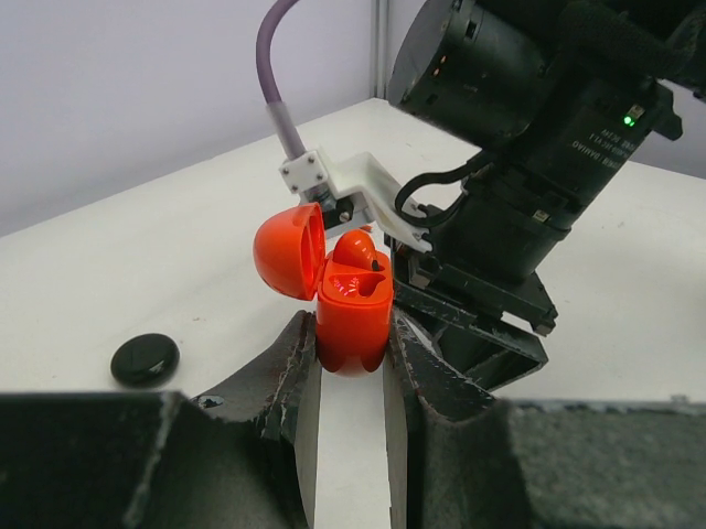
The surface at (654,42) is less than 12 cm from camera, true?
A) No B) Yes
A
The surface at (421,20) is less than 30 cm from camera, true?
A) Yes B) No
A
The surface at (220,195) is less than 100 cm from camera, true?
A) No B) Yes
B
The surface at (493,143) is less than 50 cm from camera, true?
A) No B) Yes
B
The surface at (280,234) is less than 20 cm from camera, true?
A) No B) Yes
B
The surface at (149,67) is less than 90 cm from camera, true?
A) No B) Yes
B
